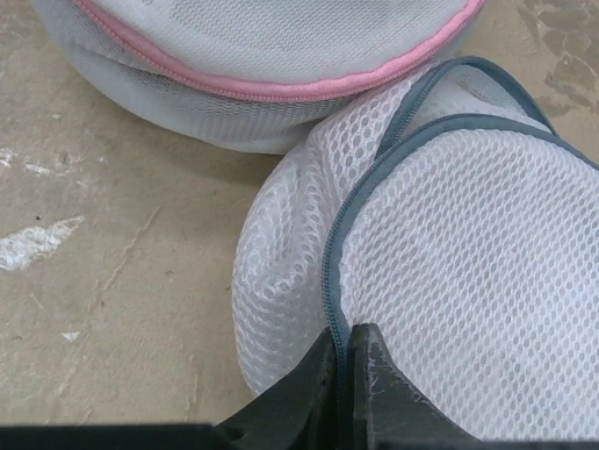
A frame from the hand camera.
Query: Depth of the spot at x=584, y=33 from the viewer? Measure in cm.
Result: 28.2 cm
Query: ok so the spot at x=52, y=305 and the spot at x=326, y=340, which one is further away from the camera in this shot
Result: the spot at x=52, y=305
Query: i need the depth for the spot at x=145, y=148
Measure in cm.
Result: 20.2 cm
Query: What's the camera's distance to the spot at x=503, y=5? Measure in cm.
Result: 27.1 cm
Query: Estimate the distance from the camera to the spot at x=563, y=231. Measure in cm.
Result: 18.1 cm
